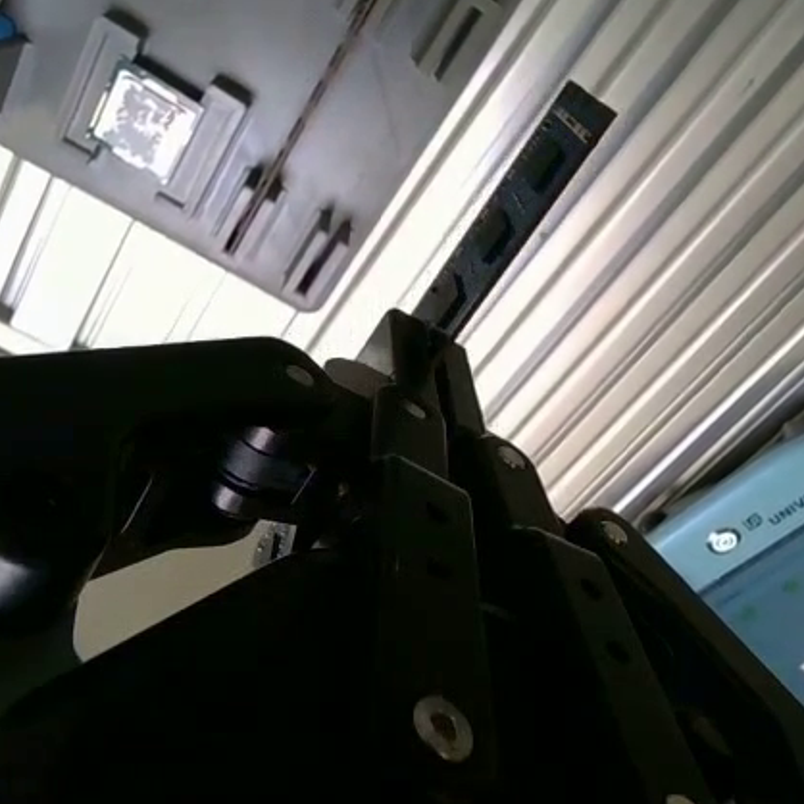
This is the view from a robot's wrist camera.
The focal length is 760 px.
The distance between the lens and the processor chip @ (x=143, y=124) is 308 mm.
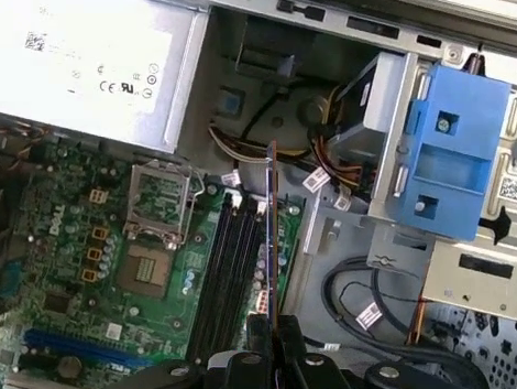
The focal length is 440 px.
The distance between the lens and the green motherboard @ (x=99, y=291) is 371 mm.
